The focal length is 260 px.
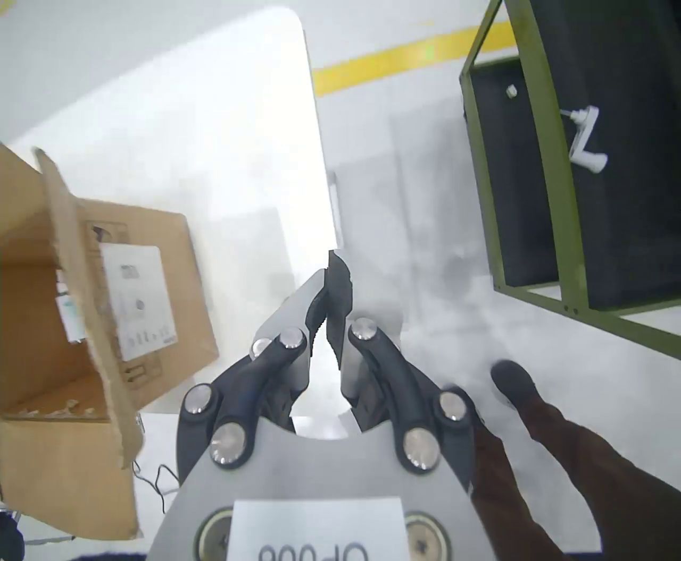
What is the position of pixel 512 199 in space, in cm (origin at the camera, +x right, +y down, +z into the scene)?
(54.2, -21.0, 73.6)

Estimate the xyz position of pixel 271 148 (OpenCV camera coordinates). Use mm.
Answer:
(-84, -169, 353)

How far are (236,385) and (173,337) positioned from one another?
1.069ft

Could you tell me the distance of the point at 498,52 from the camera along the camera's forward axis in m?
0.794

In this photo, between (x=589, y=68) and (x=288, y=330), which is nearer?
(x=288, y=330)

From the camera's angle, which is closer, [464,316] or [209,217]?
[209,217]

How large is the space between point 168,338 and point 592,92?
806 millimetres

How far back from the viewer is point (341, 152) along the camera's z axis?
0.937 m

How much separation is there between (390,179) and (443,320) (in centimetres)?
54.4

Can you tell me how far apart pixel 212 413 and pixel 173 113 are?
471 mm

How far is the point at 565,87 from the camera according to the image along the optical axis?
405mm

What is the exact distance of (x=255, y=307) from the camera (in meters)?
0.384

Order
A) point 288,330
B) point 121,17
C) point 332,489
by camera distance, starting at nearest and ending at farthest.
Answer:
point 332,489, point 288,330, point 121,17

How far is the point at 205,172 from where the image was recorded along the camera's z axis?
0.379 m

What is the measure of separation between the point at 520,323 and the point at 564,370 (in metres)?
0.235

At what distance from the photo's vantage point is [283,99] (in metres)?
0.342

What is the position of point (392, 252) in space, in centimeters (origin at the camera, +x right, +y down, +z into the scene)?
(22.1, -6.2, 93.4)

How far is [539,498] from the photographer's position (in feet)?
2.876

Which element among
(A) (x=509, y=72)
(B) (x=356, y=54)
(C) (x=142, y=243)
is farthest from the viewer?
(B) (x=356, y=54)

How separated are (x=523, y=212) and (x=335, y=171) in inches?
24.84

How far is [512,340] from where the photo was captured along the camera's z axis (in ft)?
2.880

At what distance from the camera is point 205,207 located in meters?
0.385

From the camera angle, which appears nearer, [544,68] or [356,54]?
[544,68]
